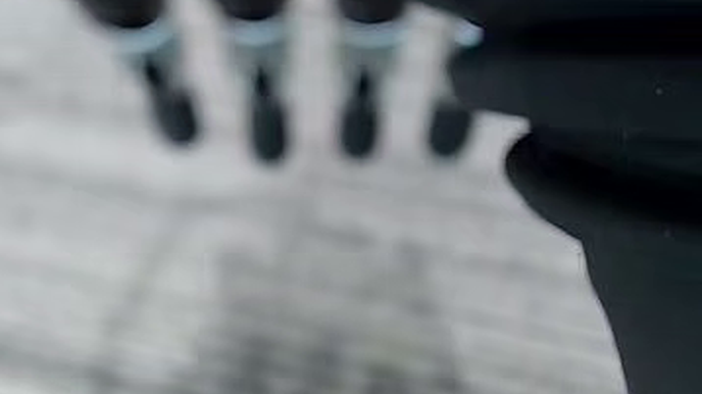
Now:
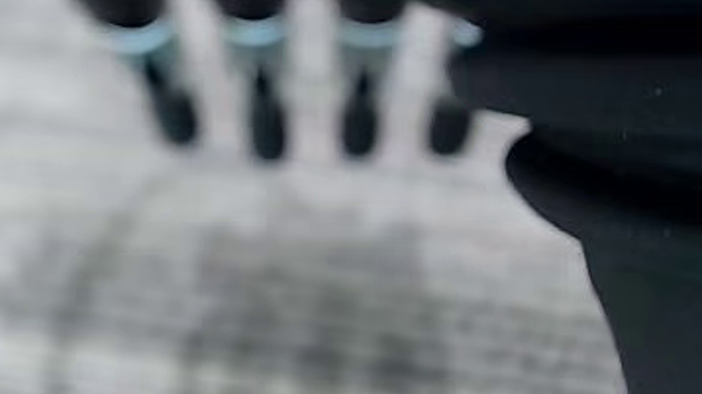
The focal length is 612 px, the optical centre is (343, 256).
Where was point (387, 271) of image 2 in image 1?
[571, 387]
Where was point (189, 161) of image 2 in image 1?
[358, 254]
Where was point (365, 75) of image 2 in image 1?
on the gripper
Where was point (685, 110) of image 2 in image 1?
on the gripper
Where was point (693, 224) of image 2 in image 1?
on the gripper
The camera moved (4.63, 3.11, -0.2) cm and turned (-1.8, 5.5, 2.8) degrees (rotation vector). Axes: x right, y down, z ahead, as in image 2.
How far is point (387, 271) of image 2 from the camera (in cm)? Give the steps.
In image 1: (571, 387)
Lens distortion: small
Without the rotation = (571, 387) rotated by (1.8, -5.5, -2.8) degrees = (510, 354)
Disparity in x = 510 − 387 = 123 px
Pixels from centre = 510 − 343 = 167 px
Depth = (focal length × move right − pixels from centre × move ahead) ÷ disparity = (612 × 4.63 − 167 × (-0.2)) ÷ 123 = (2833.56 − (-33.4)) ÷ 123 = 2866.96 ÷ 123 = 23.3 cm
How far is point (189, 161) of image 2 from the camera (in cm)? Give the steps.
In image 1: (358, 254)
Lens distortion: small
Without the rotation = (358, 254) rotated by (1.8, -5.5, -2.8) degrees = (299, 235)
Disparity in x = 299 − 189 = 110 px
Pixels from centre = 299 − 343 = -44 px
Depth = (focal length × move right − pixels from centre × move ahead) ÷ disparity = (612 × 4.63 − (-44) × (-0.2)) ÷ 110 = (2833.56 − 8.8) ÷ 110 = 2824.76 ÷ 110 = 25.7 cm
